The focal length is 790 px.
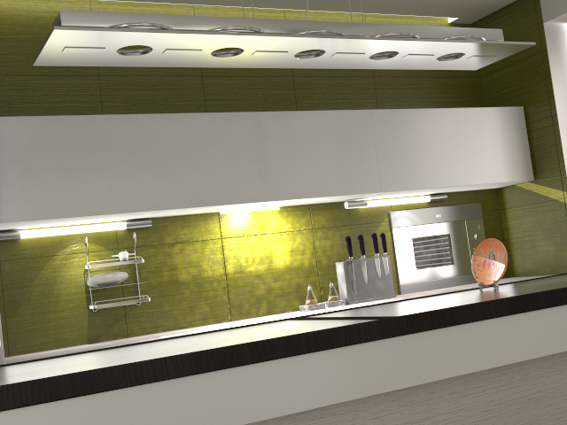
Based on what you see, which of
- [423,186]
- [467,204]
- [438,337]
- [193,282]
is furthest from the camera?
[467,204]

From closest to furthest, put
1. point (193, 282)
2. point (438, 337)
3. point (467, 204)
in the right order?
point (438, 337) → point (193, 282) → point (467, 204)

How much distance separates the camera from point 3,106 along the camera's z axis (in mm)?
3540

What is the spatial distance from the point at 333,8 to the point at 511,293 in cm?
220

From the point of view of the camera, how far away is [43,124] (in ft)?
10.8

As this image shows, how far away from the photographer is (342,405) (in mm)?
2292

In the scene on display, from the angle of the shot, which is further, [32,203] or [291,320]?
[32,203]

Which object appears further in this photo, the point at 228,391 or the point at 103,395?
the point at 228,391

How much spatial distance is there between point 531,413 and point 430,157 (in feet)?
5.99

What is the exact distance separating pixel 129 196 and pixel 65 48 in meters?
1.28

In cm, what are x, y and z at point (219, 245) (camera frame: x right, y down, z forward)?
(-32, 17, 392)

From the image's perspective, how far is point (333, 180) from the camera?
387 cm

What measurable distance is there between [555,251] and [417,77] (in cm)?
127

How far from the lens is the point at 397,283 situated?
4.36 m

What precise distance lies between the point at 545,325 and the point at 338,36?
1096 millimetres

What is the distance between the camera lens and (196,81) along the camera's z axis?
3.97 meters

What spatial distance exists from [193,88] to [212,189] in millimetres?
656

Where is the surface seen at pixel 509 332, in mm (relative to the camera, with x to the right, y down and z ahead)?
(680, 361, 2342)

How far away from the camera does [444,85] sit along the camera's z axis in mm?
4682

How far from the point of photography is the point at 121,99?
379 centimetres

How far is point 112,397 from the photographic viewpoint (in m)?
1.80

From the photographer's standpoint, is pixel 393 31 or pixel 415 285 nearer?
pixel 393 31

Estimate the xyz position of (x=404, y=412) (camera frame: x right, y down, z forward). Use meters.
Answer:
(0.37, 0.61, 2.38)
